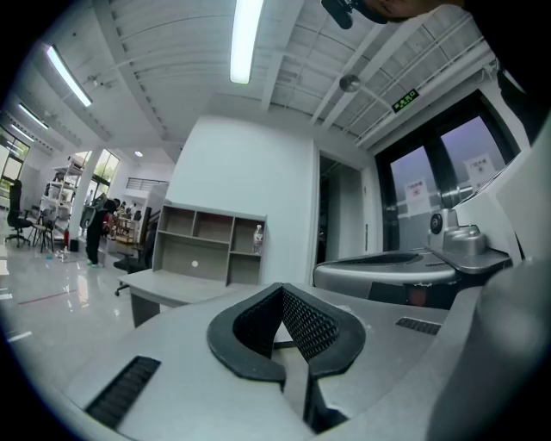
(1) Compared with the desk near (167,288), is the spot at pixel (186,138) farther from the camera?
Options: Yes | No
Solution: Yes
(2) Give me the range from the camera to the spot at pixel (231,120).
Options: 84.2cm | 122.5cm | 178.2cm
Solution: 122.5cm
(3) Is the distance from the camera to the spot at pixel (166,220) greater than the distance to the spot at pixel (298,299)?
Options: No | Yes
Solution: Yes
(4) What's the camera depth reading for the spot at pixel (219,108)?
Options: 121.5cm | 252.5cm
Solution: 121.5cm
